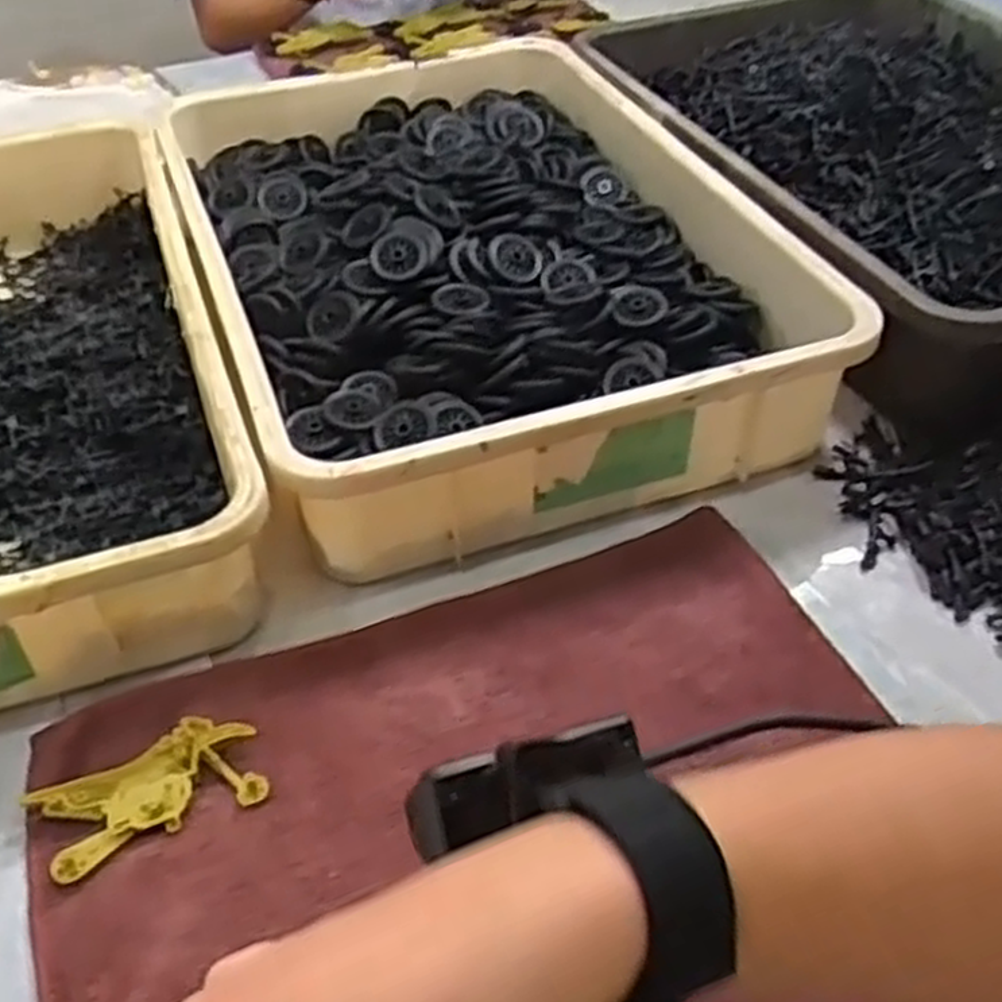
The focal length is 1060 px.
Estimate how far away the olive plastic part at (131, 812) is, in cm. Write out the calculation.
Opposite edges: (41, 817), (254, 726)
Real span ≈ 10.8 cm
Span in the image = √((254 - 41)² + (817 - 726)²) = 232 px
Distance = focal length · real span / span in the image = 1060 · 10.8 / 232 = 49.3 cm
